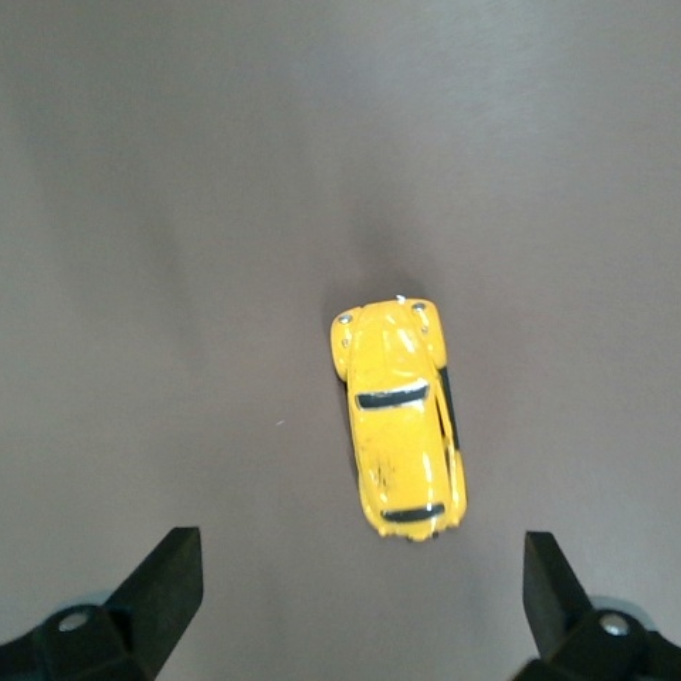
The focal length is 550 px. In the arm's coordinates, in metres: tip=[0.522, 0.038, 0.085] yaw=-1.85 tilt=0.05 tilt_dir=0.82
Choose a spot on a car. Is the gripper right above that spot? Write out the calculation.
Car: pixel (400, 437)
Going straight down, the gripper lands at: (381, 478)
Offset right in the picture: about 0.007 m
Offset up in the picture: about 0.018 m
Picture right, in the arm's axes = (cos(yaw), sin(yaw)) = (cos(-1.85), sin(-1.85)) = (-0.276, -0.961)
Picture up, in the arm's axes = (-sin(yaw), cos(yaw)) = (0.961, -0.276)
Move = offset right * picture right + offset up * picture up = 0.007 * (-0.276, -0.961) + 0.018 * (0.961, -0.276) = (0.015, -0.012) m
New position = tip + move = (0.522, 0.038) + (0.015, -0.012) = (0.537, 0.026) m
Distance to move = sqrt(0.015^2 + (-0.012)^2) = 0.019 m
Lined up (within 0.02 m)? 0.019 < 0.02, so yes
